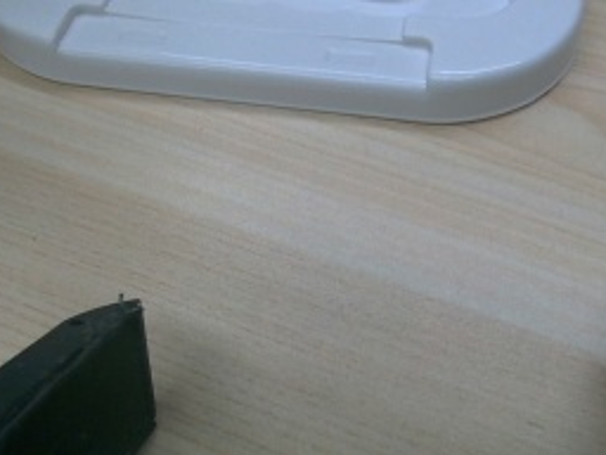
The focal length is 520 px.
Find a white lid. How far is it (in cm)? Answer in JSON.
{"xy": [413, 60], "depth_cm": 12.5}
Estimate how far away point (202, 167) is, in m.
0.124
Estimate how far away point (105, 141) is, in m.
0.129
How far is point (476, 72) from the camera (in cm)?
12.1
